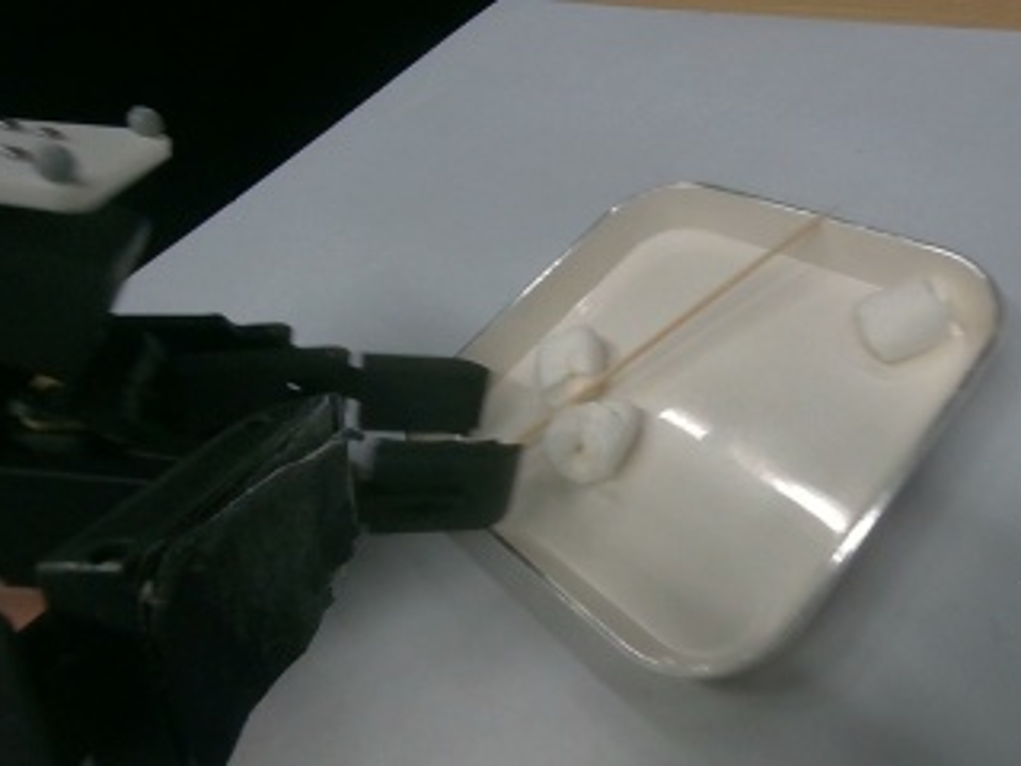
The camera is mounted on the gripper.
### Tell me how wide the white marshmallow at column 591, row 429 is. Answer in mm.
About 29 mm

### Estimate depth: the tray at column 690, row 550. Answer in mm.
About 194 mm

### How far away from the viewer does the thin wooden skewer at column 799, row 231 sit? Answer in mm.
About 241 mm

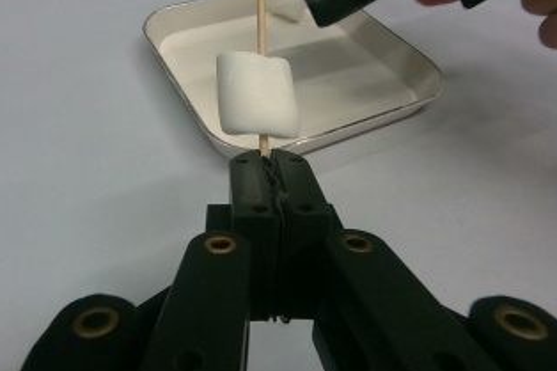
### Tell me how wide the marshmallow at column 258, row 112 is. Answer in mm.
About 26 mm

### Estimate depth: the marshmallow at column 258, row 112. Answer in mm.
About 127 mm

### How far away from the viewer does the tray at column 366, row 77 sit? Answer in mm.
About 248 mm

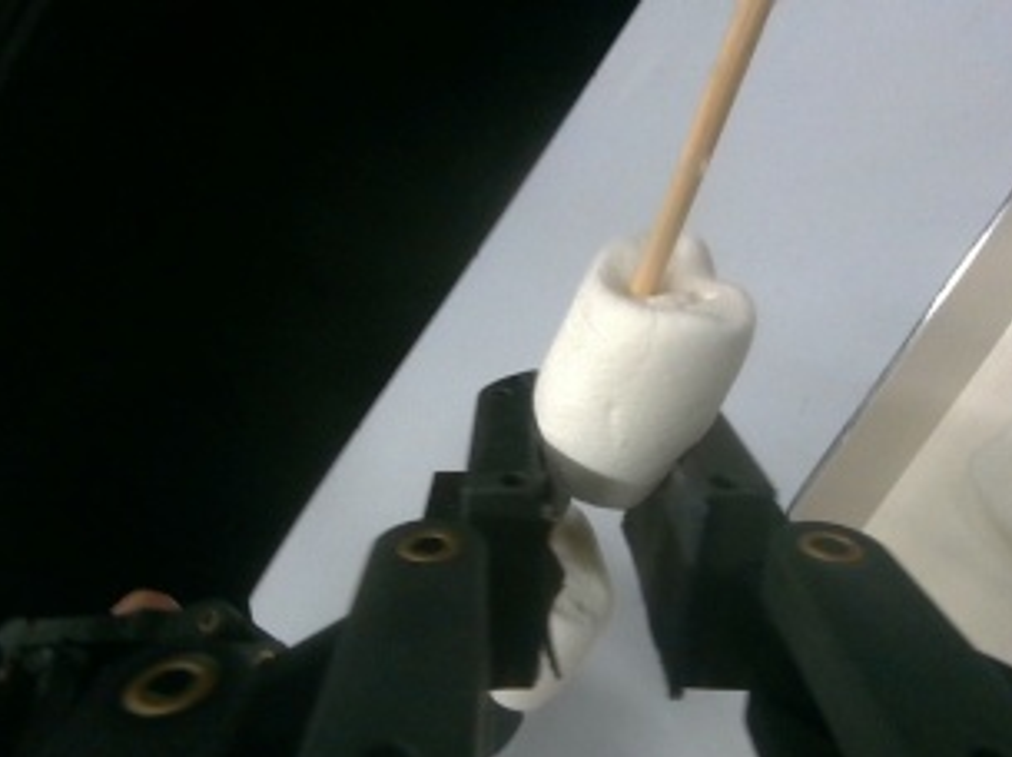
### Estimate depth: the marshmallow at column 648, row 356. Answer in mm.
About 82 mm

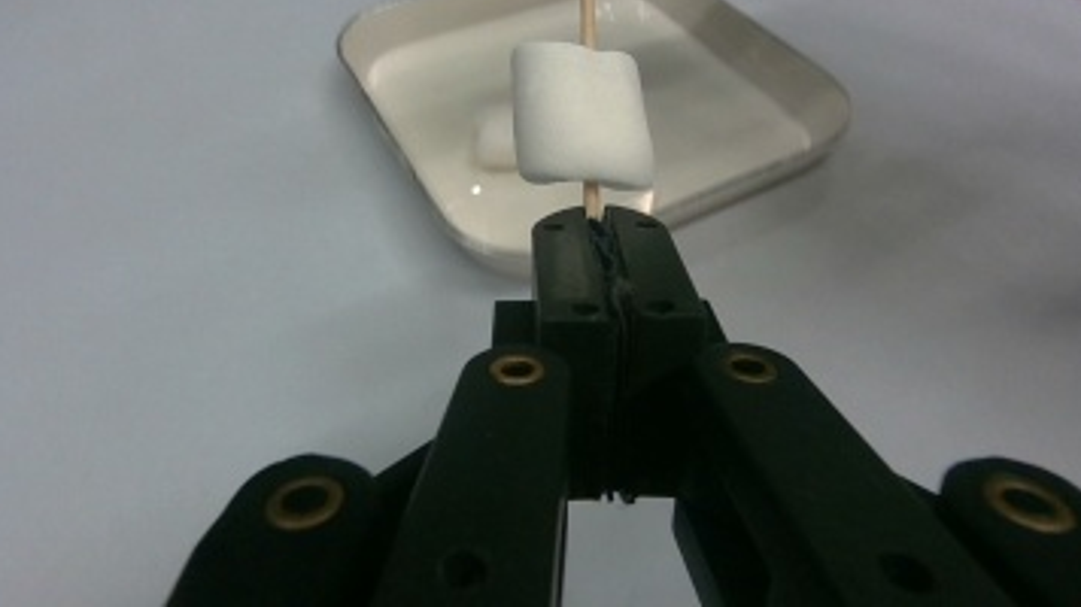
### Estimate depth: the white tray at column 748, row 110. Answer in mm.
About 248 mm

